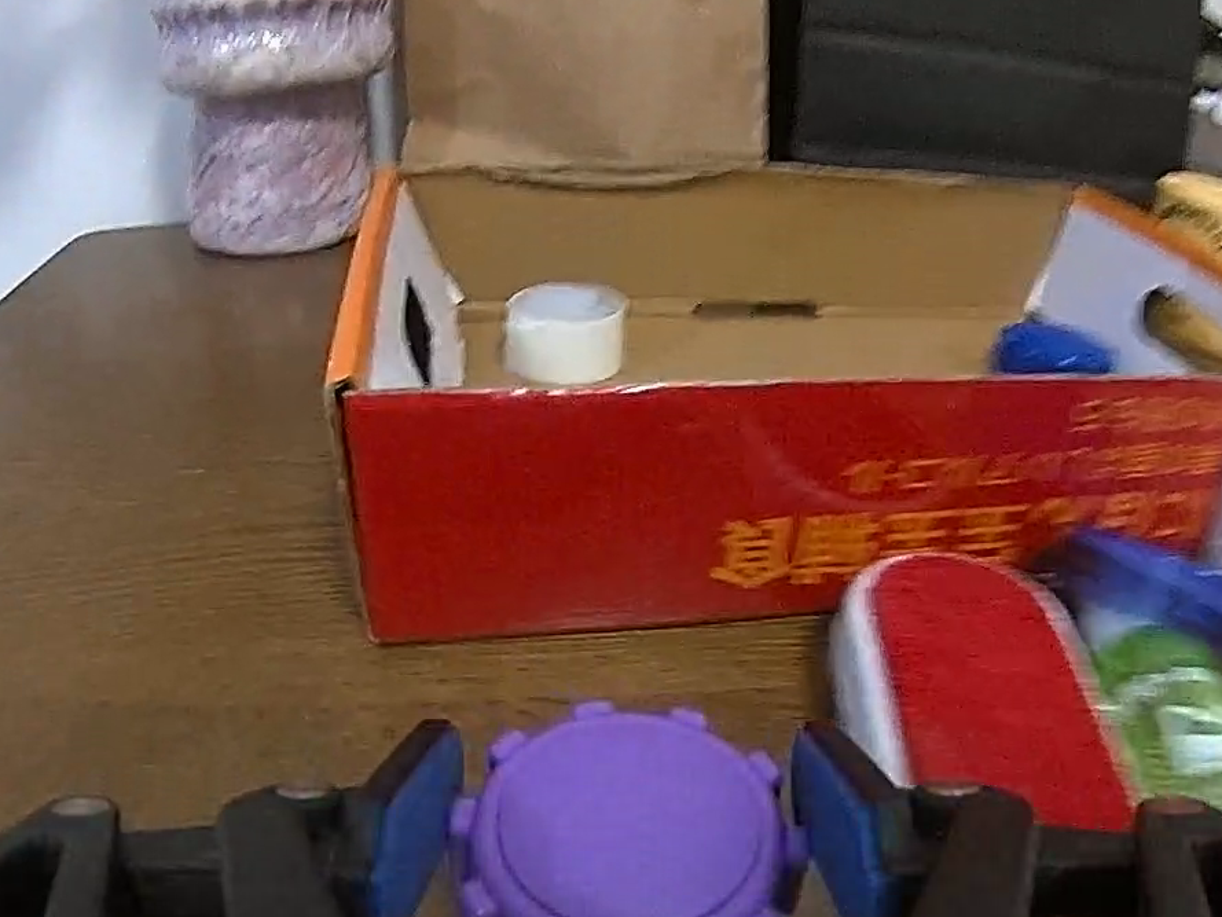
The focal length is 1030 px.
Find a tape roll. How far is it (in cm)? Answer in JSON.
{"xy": [567, 333], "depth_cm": 37.3}
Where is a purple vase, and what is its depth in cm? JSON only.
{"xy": [265, 30], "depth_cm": 45.2}
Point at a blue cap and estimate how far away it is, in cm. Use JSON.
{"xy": [1050, 347], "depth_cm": 40.2}
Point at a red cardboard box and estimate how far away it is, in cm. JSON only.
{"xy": [638, 481], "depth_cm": 23.2}
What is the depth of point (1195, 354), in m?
0.37
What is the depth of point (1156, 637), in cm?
21.4
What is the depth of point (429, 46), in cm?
53.4
